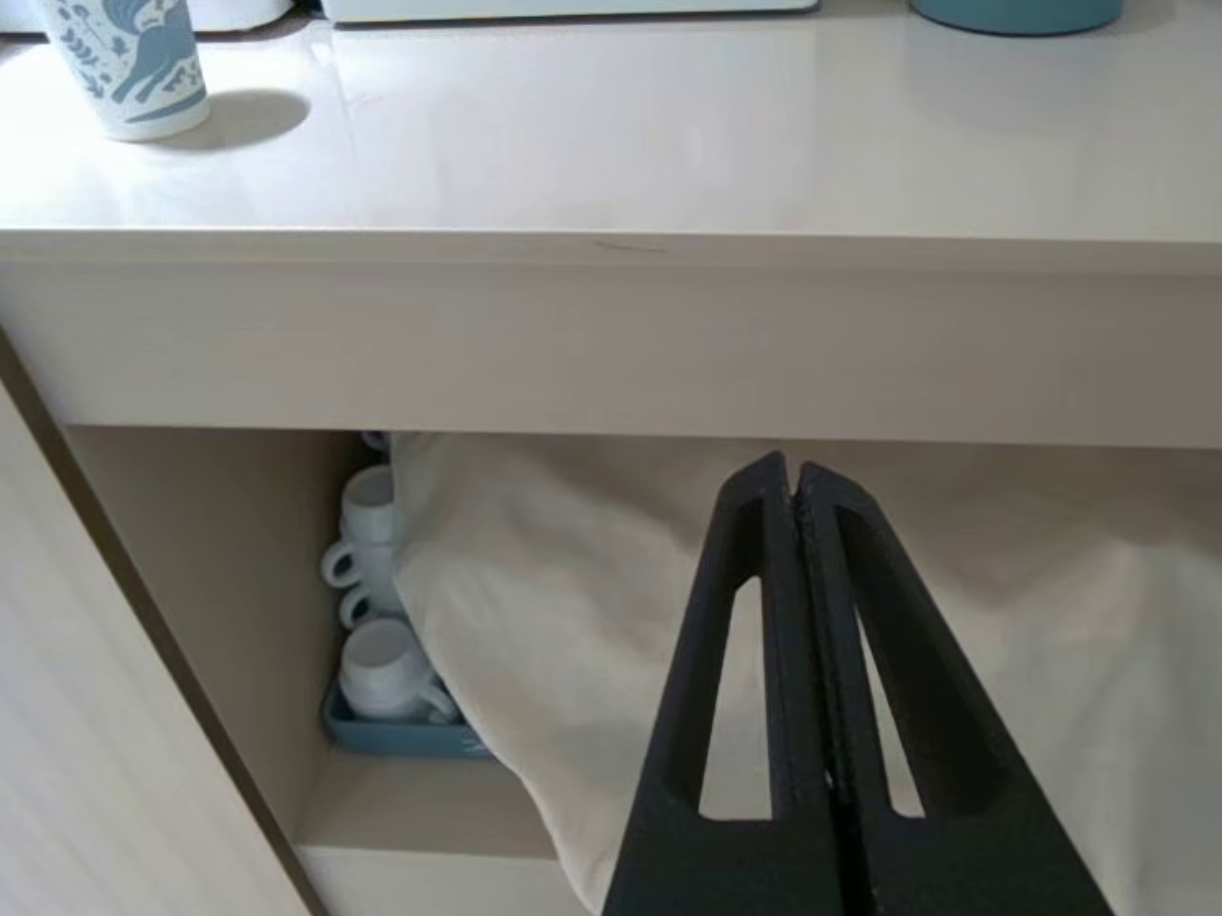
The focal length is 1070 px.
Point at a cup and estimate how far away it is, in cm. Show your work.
Position in the image: (125, 20)
Edge pixels: (51, 43), (187, 11)
Size in pixels = sqrt((187 - 51)^2 + (43 - 11)^2) = 140 px
Real size: about 5.7 cm
Depth = focal length * real size / size in pixels = 1070 * 5.7 / 140 = 43.6 cm
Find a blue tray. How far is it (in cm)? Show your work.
Position in the image: (395, 739)
Edge pixels: (323, 711), (472, 757)
Size in pixels = sqrt((472 - 323)^2 + (757 - 711)^2) = 156 px
Real size: about 11.7 cm
Depth = focal length * real size / size in pixels = 1070 * 11.7 / 156 = 80.2 cm
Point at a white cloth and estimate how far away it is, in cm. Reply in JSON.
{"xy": [1170, 587], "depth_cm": 66.7}
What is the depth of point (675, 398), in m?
0.468
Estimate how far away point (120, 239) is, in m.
0.427
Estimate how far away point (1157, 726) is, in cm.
68.9
